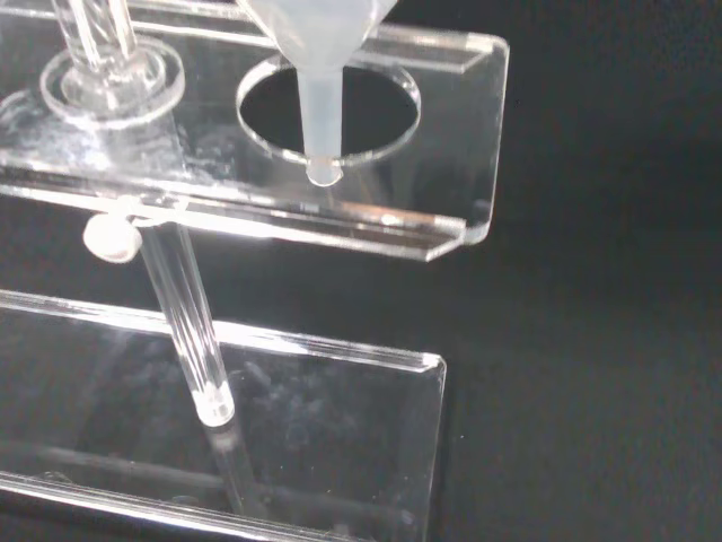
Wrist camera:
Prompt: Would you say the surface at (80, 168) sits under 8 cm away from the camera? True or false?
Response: false

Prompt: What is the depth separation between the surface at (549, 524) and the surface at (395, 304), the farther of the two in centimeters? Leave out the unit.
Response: 7.2

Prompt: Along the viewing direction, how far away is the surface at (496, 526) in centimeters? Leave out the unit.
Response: 28.5

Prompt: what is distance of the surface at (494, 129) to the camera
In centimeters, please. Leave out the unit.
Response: 16.5

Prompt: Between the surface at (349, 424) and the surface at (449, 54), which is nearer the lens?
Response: surface at (449, 54)

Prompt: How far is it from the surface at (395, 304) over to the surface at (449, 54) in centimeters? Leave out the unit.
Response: 19.0

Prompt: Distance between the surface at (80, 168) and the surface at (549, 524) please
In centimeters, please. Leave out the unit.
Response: 23.0

